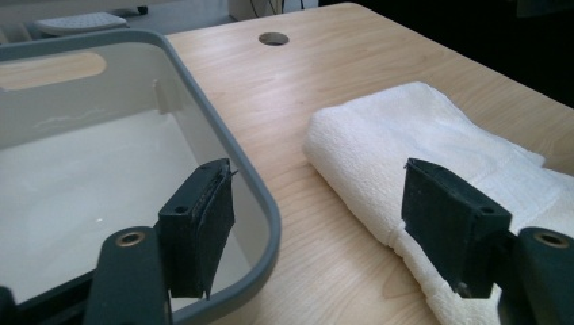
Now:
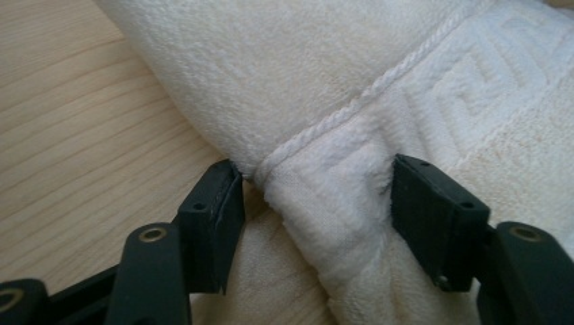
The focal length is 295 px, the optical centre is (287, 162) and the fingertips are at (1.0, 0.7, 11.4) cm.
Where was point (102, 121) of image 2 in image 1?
[301, 208]
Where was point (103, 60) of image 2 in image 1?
[296, 177]
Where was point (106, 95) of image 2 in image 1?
[301, 195]
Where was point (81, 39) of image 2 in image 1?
[284, 165]
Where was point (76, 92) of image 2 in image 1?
[287, 193]
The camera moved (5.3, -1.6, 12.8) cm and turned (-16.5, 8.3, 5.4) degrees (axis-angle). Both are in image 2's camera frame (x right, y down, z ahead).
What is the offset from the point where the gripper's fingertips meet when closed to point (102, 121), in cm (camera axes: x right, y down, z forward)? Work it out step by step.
In image 1: (301, 208)
Lens distortion: small
Without the rotation = (301, 208) rotated by (16.5, -8.3, -5.4) degrees = (258, 123)
Shift in x = 258 − 102 = 156 px
Pixels from centre = 258 − 287 = -29 px
Depth = (focal length × move right − pixels from centre × move ahead) / shift = (295 × 5.3 − (-29) × 12.8) / 156 = (1563.5 − (-371.2)) / 156 = 1934.7 / 156 = 12.4 cm
Right of the camera = (x − centre x) × depth / focal length = (102 − 287) × 12.4 / 295 = -7.8 cm
Down from the camera = (y − centre y) × depth / focal length = (121 − 162) × 12.4 / 295 = -1.7 cm
Offset = (right, down, depth) − fingertips = (-7.8, -1.7, 12.4) − (1.0, 0.7, 11.4) = (-8.8, -2.4, 1.0) cm
Between the fingers? no
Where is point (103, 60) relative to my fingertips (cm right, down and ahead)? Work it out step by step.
In image 1: (296, 177)
Lens distortion: small
Without the rotation = (296, 177) rotated by (16.5, -8.3, -5.4) degrees = (250, 92)
Shift in x = 250 − 103 = 147 px
Pixels from centre = 250 − 287 = -37 px
Depth = (focal length × move right − pixels from centre × move ahead) / shift = (295 × 5.3 − (-37) × 12.8) / 147 = (1563.5 − (-473.6)) / 147 = 2037.1 / 147 = 13.9 cm
Right of the camera ≈ -8.8 cm
Down from the camera ≈ -4.9 cm
Offset = (right, down, depth) − fingertips = (-8.8, -4.9, 13.9) − (1.0, 0.7, 11.4) = (-9.8, -5.6, 2.5) cm
Between the fingers? no
